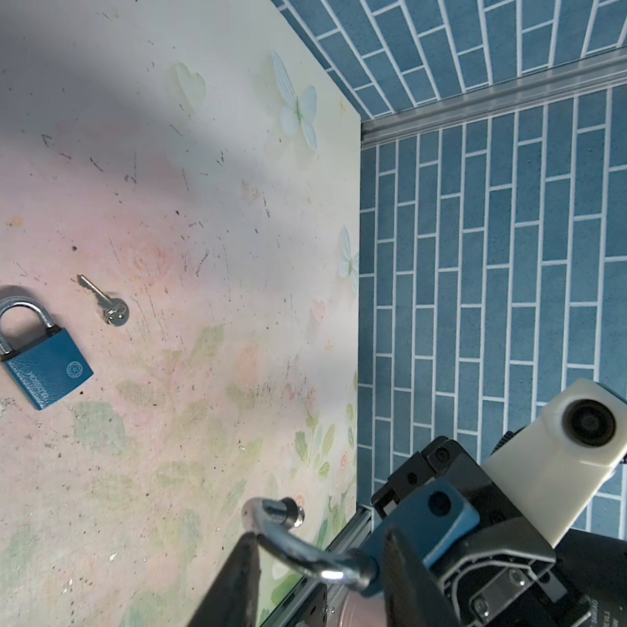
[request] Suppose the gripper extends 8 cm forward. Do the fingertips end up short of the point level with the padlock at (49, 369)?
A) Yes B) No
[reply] A) Yes
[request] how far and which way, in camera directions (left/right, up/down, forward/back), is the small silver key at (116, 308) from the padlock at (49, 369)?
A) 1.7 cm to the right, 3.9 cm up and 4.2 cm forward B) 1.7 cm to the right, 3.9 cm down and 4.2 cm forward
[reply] A) 1.7 cm to the right, 3.9 cm up and 4.2 cm forward
